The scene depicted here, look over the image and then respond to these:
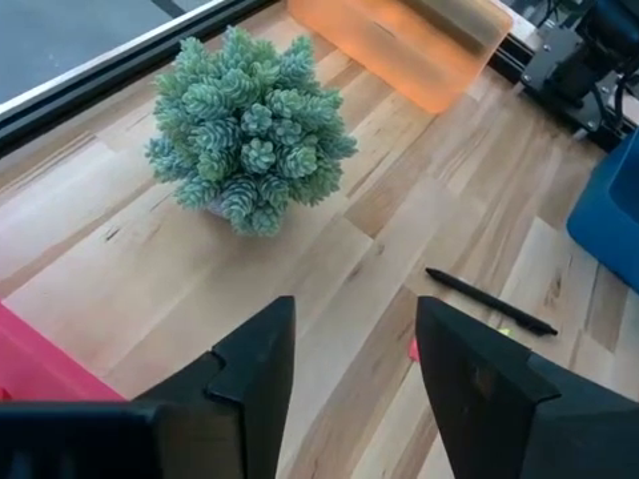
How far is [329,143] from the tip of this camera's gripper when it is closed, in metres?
0.22

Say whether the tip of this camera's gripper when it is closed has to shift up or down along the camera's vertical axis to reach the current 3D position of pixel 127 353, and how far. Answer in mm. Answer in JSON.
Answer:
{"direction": "down", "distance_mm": 61}

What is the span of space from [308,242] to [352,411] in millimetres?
148

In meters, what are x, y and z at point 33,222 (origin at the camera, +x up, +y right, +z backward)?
(0.013, -0.218, -0.329)

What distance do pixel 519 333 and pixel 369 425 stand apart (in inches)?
7.21

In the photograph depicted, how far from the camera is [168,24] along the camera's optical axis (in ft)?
1.50

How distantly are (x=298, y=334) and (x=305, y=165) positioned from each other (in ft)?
0.49

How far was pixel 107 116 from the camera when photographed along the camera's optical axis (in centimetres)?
39.2

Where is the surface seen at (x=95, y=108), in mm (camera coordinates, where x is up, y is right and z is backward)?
(119, -203, -392)

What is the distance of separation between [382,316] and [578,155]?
1.331 ft

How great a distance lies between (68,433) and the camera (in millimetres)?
35

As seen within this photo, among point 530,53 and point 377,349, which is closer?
point 377,349

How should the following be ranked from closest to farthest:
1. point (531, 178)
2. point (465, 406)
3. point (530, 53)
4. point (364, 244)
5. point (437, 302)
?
1. point (465, 406)
2. point (437, 302)
3. point (364, 244)
4. point (531, 178)
5. point (530, 53)

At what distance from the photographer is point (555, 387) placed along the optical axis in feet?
0.20

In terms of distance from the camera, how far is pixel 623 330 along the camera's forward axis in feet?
1.49

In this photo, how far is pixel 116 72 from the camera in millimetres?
404

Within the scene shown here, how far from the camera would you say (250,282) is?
14.11 inches

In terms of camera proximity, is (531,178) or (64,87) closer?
(64,87)

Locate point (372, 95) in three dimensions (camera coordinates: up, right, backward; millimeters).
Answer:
(172, 63, -514)

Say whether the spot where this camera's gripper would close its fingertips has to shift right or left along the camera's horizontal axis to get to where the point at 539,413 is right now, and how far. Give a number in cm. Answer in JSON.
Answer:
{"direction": "right", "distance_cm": 1.8}

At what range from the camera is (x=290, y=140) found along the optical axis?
27.5 centimetres

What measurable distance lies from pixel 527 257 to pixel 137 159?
40.6cm

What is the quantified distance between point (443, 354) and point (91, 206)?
33.9 cm

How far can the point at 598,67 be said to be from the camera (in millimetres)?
565

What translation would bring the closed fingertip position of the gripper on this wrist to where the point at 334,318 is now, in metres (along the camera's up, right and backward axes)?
(-0.047, 0.002, -0.257)

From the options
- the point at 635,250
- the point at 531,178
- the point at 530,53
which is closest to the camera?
the point at 635,250

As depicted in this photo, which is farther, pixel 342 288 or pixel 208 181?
pixel 342 288
